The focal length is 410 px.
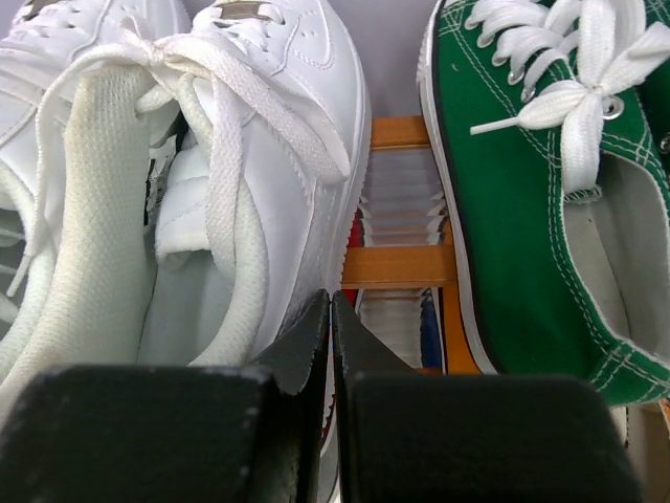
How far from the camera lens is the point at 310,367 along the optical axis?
0.268 ft

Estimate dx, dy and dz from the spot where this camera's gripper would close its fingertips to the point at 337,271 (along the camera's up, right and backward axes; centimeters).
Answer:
(0.9, 0.3, -2.2)

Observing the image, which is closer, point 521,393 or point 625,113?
point 521,393

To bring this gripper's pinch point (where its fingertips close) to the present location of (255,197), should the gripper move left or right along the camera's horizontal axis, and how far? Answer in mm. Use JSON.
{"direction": "left", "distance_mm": 21}

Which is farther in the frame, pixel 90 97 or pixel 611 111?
pixel 611 111

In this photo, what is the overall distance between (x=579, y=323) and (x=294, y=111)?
0.373 ft

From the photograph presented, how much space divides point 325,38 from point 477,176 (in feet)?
0.321

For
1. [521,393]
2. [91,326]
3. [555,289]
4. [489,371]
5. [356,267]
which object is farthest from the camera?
[356,267]

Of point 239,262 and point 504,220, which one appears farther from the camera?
point 504,220

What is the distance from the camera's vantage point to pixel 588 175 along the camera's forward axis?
0.140m

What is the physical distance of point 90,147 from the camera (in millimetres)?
114

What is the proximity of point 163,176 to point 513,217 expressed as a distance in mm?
128

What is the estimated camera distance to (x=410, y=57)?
1.016 feet

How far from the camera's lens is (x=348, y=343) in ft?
0.317

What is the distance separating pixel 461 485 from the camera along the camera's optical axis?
29mm

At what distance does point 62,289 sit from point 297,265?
0.066 m

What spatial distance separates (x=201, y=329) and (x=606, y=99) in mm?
160

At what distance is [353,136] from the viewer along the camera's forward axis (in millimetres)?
183

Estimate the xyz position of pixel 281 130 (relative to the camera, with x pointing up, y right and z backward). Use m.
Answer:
(0.038, -0.017, -0.129)

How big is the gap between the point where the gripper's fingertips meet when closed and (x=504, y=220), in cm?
7.5

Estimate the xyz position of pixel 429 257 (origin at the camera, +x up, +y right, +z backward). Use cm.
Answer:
(-0.3, 4.6, -20.4)

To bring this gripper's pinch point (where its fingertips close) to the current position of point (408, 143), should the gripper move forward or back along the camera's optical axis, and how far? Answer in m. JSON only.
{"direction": "forward", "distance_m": 0.091}

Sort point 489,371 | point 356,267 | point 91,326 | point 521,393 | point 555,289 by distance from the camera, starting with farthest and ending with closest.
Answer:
point 356,267, point 489,371, point 555,289, point 91,326, point 521,393

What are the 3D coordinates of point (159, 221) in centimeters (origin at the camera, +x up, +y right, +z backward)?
(0.9, -5.7, -13.1)

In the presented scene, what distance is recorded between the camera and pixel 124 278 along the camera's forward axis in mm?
122

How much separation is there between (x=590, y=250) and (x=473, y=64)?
0.341 ft

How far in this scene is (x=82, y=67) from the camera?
0.387 ft
